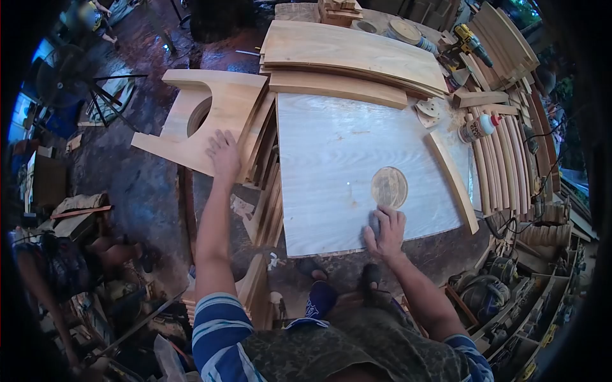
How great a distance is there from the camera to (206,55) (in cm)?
144.4

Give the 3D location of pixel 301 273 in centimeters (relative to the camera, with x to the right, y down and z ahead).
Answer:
(-2.7, 56.1, 119.3)

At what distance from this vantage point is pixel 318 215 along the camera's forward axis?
0.477 m

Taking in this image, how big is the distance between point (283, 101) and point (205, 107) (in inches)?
19.19

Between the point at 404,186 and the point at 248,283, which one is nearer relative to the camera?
the point at 404,186

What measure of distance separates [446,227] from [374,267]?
0.752m

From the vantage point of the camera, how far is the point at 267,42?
418mm

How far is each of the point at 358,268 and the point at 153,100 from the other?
2.401 meters

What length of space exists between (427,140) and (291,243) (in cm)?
51.6

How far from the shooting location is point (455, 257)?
1342mm

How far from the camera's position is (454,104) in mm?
540

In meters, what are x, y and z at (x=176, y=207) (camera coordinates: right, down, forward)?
(-0.964, 0.153, 1.224)

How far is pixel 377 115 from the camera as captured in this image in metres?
0.520

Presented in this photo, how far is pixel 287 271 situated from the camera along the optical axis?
1.240 m

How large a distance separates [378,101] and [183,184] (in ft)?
4.869

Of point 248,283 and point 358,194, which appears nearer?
point 358,194

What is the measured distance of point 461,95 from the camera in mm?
510

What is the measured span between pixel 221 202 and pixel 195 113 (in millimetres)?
558

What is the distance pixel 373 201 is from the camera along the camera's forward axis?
489 millimetres

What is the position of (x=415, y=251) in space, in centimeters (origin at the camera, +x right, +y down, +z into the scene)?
(84.1, 49.7, 128.2)
